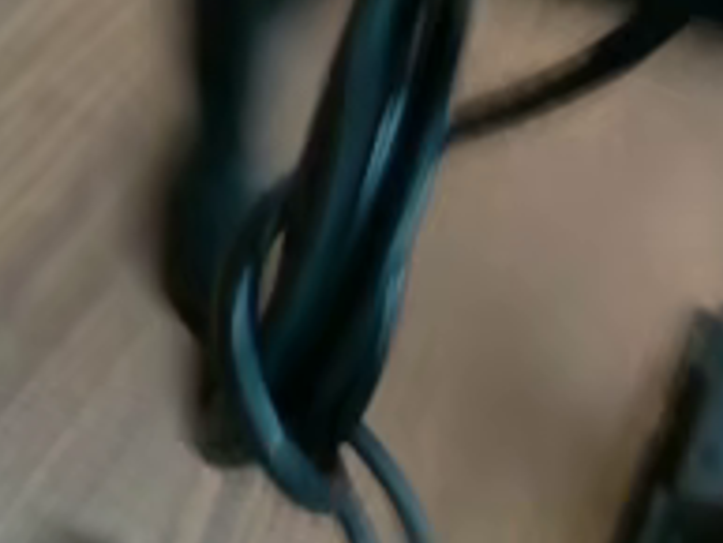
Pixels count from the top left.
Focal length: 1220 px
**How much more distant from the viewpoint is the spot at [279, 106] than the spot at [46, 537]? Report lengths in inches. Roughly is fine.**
4

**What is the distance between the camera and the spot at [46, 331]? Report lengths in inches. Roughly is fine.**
16

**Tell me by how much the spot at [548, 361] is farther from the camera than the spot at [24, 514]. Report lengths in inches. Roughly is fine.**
8

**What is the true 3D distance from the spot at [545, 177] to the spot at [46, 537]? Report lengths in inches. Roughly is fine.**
13

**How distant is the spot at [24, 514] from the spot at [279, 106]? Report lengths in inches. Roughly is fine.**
8

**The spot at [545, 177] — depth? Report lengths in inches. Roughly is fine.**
25

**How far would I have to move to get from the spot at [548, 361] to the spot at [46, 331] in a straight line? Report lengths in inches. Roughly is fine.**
11

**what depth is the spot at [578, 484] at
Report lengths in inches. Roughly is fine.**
23

